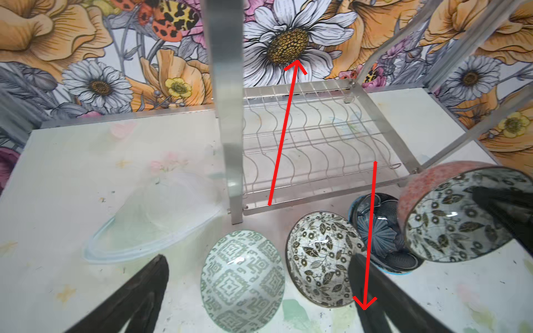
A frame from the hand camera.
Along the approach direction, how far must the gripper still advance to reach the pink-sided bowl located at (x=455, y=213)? 4.3 inches
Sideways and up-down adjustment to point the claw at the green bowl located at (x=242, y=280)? left 1.0 inches; down 8.3 inches
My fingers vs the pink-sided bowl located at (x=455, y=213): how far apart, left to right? right 9.3 inches
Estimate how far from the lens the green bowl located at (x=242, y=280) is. 12.0 inches
